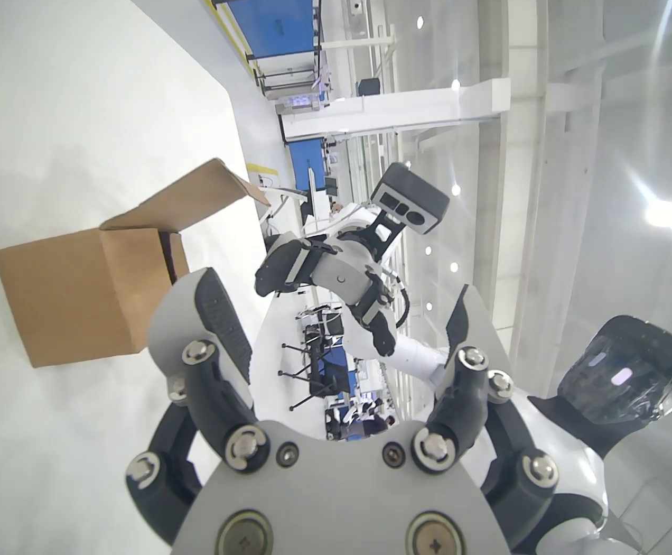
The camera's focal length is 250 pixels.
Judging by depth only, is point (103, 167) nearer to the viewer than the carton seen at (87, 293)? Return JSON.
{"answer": false}
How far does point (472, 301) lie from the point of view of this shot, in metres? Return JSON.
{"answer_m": 0.108}
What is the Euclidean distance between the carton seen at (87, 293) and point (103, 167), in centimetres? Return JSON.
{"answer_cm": 17.3}
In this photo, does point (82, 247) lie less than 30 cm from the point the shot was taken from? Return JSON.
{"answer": true}
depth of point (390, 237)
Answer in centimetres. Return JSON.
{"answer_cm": 30.4}
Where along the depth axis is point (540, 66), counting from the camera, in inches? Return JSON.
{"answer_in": 131.4}
